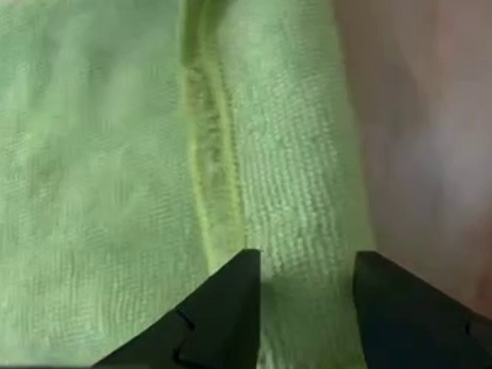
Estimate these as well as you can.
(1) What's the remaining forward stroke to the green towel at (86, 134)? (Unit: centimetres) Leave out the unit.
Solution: 5.1
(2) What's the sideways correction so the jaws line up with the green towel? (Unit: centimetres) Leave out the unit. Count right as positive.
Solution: -6.8
